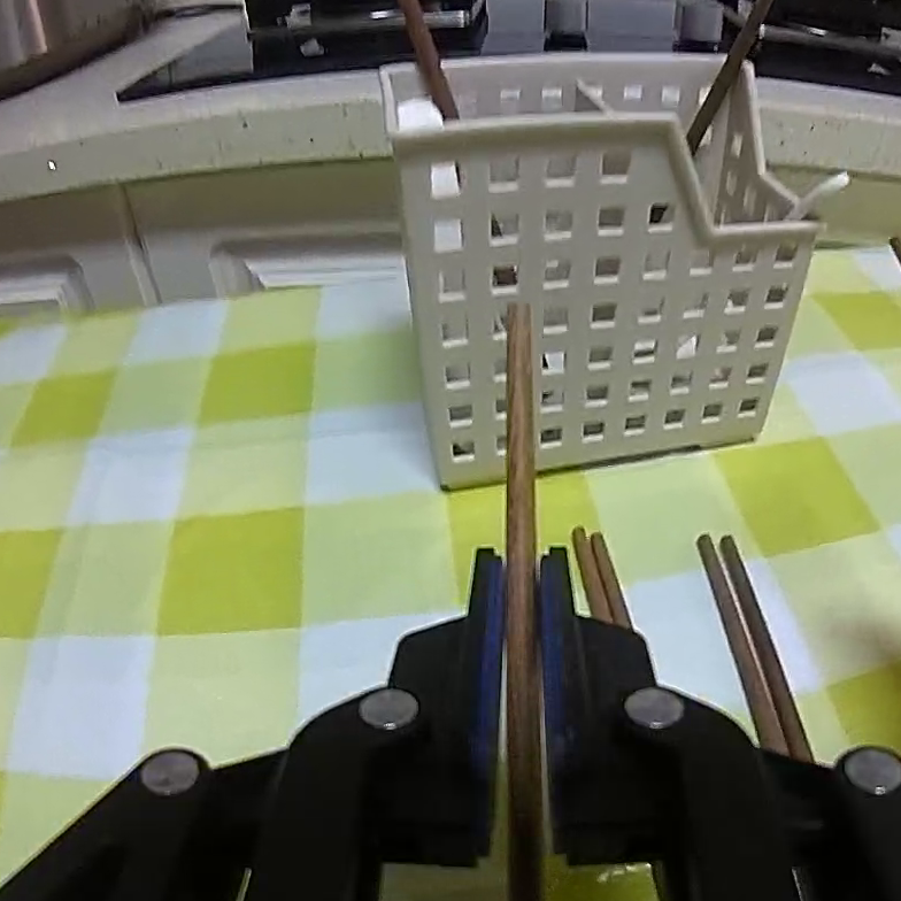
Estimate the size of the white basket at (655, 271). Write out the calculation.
Physical size: about 16.2 cm
Opposite edges: (585, 55), (640, 455)
Size in the image = sqrt((640 - 585)^2 + (455 - 55)^2) = 404 px
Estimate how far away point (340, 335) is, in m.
0.364
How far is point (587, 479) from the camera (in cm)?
28.5
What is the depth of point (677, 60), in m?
0.259
